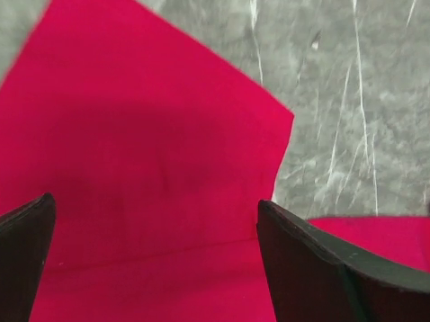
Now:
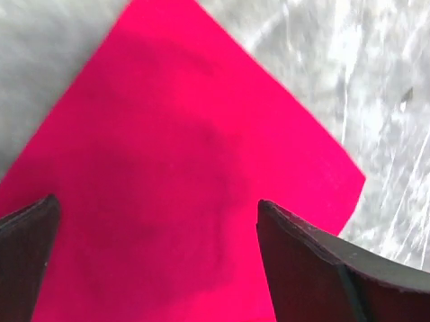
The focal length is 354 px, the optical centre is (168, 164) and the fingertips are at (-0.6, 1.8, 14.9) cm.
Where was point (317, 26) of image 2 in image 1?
out of view
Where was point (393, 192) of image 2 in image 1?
[326, 124]
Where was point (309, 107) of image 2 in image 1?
[221, 54]
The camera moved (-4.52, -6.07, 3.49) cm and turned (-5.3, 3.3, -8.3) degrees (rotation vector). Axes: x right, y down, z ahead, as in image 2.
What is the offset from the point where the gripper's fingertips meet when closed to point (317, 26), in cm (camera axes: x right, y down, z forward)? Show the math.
Match in image 1: out of view, so can't triangulate
Depth ≈ 19.3 cm
Right of the camera = (x − centre x) × depth / focal length = (317 − 168) × 19.3 / 354 = 8.1 cm
Down from the camera = (y − centre y) × depth / focal length = (26 − 164) × 19.3 / 354 = -7.5 cm
Offset = (right, down, depth) − fingertips = (8.1, -7.5, 19.3) − (-0.6, 1.8, 14.9) = (8.7, -9.3, 4.4) cm
If I closed now, would that point be between the fingertips? no
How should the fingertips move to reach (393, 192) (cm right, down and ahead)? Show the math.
Match in image 1: (326, 124)
Lens distortion: small
Without the rotation = (326, 124) rotated by (5.3, -3.3, 8.3) degrees = (310, 114)
Disparity in x = 310 − 393 = -83 px
Pixels from centre = 310 − 168 = 142 px
Depth = (focal length × move right − pixels from centre × move ahead) / disparity = (354 × (-4.52) − 142 × 3.49) / (-83) = (-1600.08 − 495.58) / (-83) = -2095.66 / (-83) = 25.2 cm
Right of the camera ≈ 16.2 cm
Down from the camera ≈ 2.1 cm
Offset = (right, down, depth) − fingertips = (16.2, 2.1, 25.2) − (-0.6, 1.8, 14.9) = (16.8, 0.3, 10.3) cm
If I closed now, would that point be between the fingertips? no
